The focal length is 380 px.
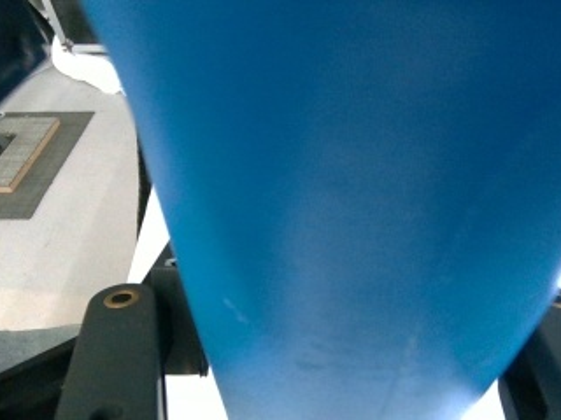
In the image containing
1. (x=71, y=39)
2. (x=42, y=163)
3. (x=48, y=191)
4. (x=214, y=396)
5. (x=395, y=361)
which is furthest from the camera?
(x=71, y=39)

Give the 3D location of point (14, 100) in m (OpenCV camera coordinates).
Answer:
(-1.113, -0.459, 1.576)

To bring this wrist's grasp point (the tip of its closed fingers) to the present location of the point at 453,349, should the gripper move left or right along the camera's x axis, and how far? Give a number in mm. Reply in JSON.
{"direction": "right", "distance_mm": 20}

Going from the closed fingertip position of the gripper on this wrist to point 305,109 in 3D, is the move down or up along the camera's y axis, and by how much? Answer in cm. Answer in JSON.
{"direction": "up", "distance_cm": 1.6}

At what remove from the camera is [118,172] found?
4.188 ft

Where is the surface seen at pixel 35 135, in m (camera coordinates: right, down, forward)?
(-0.885, -0.269, 1.363)

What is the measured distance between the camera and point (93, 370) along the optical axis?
60mm

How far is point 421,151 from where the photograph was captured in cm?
3.9

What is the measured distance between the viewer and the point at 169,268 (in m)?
0.087

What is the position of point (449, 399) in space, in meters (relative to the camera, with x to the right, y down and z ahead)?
(0.032, 0.036, 0.072)

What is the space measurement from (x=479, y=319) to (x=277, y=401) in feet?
0.131

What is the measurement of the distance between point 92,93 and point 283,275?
1.841 meters

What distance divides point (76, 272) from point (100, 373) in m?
1.090

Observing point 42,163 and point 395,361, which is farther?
point 42,163

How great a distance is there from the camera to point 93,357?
0.062 metres

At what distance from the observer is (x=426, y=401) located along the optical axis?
7.1cm

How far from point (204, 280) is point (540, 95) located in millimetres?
48

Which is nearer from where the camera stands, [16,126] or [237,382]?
[237,382]

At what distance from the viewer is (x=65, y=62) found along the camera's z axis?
1633mm

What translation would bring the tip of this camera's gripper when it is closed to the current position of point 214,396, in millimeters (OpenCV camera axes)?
(-42, 90, 82)

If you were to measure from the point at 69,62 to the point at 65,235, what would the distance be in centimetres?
93.7

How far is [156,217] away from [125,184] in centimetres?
104.8

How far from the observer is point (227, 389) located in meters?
0.079

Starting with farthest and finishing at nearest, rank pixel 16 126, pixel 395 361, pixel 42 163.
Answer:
pixel 16 126, pixel 42 163, pixel 395 361

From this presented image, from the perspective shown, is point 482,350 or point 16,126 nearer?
point 482,350

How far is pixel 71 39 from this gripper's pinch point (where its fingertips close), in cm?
184.2

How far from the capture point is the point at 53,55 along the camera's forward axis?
1644 mm
